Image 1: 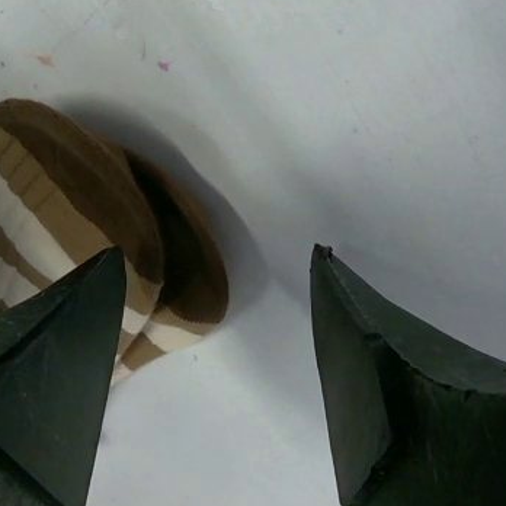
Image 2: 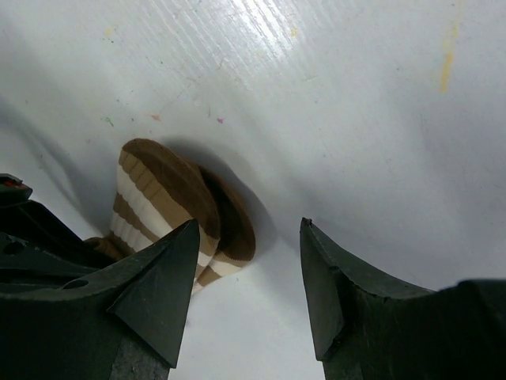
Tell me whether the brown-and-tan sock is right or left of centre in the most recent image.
Left
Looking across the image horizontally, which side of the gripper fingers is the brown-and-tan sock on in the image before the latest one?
Left
